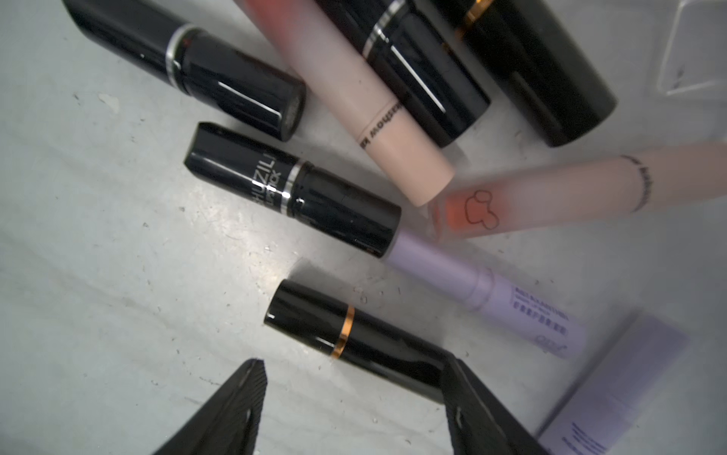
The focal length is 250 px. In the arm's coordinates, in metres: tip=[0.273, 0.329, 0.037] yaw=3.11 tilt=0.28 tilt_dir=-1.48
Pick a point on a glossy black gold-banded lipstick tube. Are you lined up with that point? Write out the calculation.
Glossy black gold-banded lipstick tube: pixel (338, 322)
Where the gripper would land: (355, 365)
Gap right in the image ≈ -0.007 m
Gap up in the image ≈ 0.016 m
Image right, in the arm's axes = (cos(yaw), sin(yaw)) = (cos(3.11), sin(3.11)) = (-1.000, 0.032)
Image up, in the arm's axes = (-sin(yaw), cos(yaw)) = (-0.032, -1.000)
Move = gap right · image right + gap up · image up = -0.007 · (-1.000, 0.032) + 0.016 · (-0.032, -1.000) = (0.006, -0.016) m
New position = tip + move = (0.273, 0.329) + (0.006, -0.016) = (0.279, 0.313) m
Distance to move = √(0.006² + (-0.016)²) = 0.017 m
Lined up (within 0.02 m)? 0.017 < 0.02, so yes
